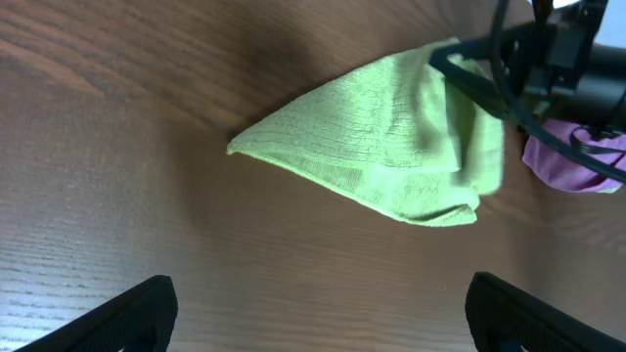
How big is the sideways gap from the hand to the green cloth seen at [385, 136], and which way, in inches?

2.8 in right

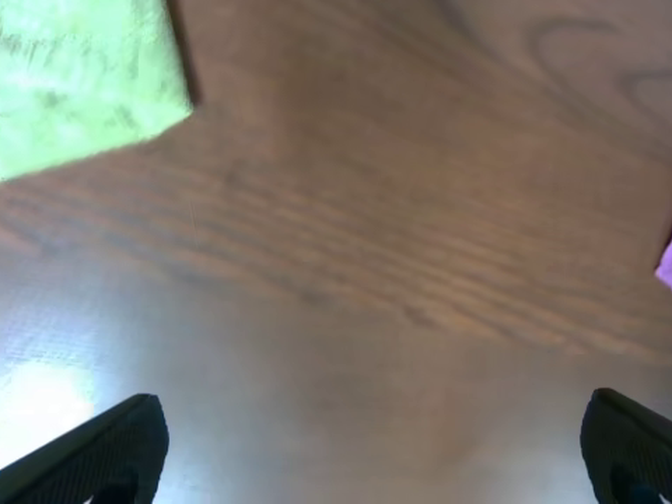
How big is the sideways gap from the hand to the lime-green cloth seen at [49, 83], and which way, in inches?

6.5 in left

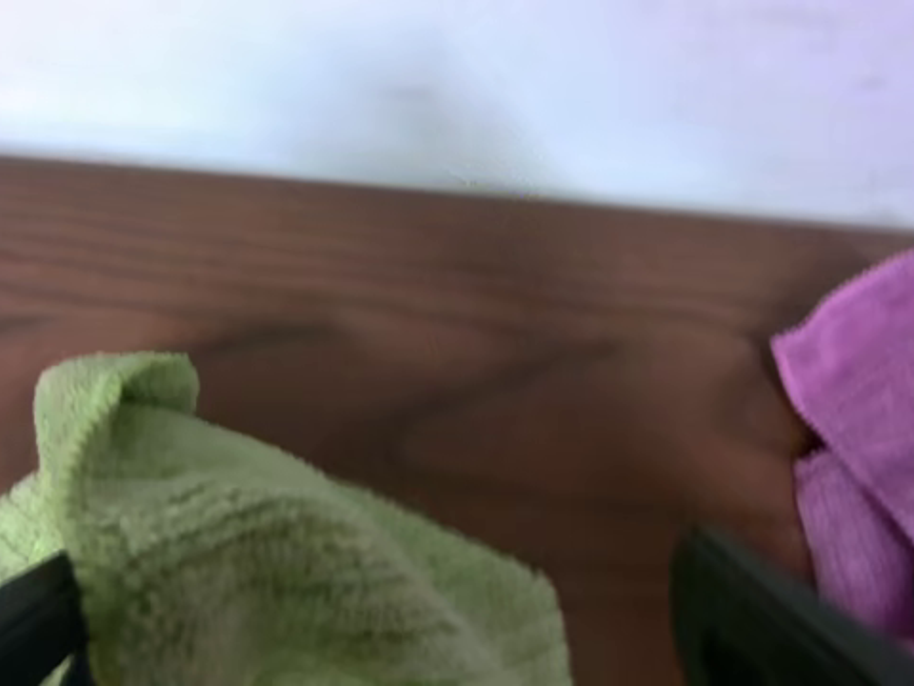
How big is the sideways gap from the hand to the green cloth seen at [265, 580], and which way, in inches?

0.9 in left

